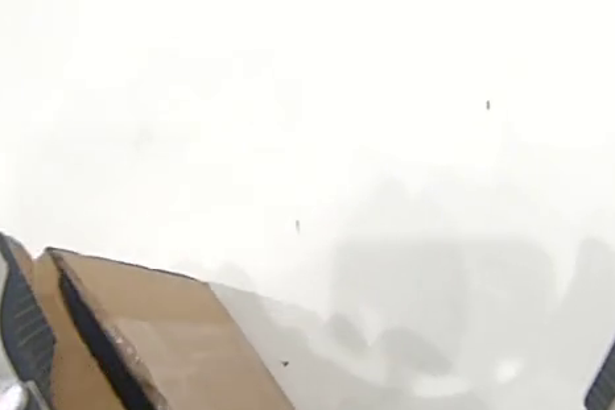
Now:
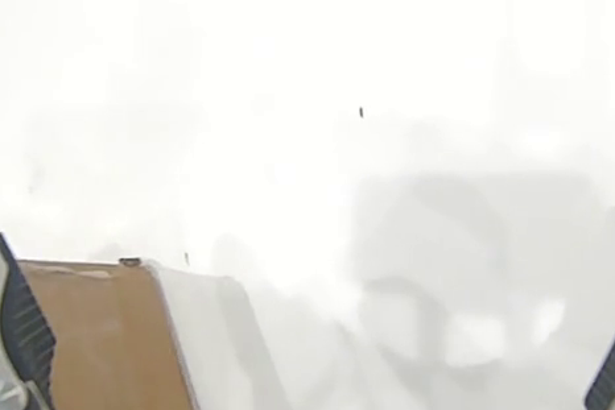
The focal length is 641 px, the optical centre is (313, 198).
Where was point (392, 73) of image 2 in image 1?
[525, 70]
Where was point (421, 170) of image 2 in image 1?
[549, 162]
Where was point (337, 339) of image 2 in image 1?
[452, 314]
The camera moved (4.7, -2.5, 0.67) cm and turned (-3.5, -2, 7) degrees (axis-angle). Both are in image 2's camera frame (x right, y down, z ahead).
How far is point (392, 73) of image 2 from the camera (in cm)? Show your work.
Same point in image 1: (525, 70)
Lens distortion: small
Corrected for the turn = (525, 70) rotated by (3.5, 2, -7) degrees = (533, 0)
Disparity in x = 533 − 392 = 141 px
Pixels from centre = 533 − 313 = 220 px
Depth = (focal length × move right − pixels from centre × move ahead) / disparity = (641 × 4.7 − 220 × 0.67) / 141 = (3012.7 − 147.4) / 141 = 2865.3 / 141 = 20.3 cm
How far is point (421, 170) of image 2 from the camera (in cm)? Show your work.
Same point in image 1: (549, 162)
Lens distortion: small
Corrected for the turn = (549, 162) rotated by (3.5, 2, -7) degrees = (568, 91)
Disparity in x = 568 − 421 = 147 px
Pixels from centre = 568 − 313 = 255 px
Depth = (focal length × move right − pixels from centre × move ahead) / disparity = (641 × 4.7 − 255 × 0.67) / 147 = (3012.7 − 170.85) / 147 = 2841.85 / 147 = 19.3 cm
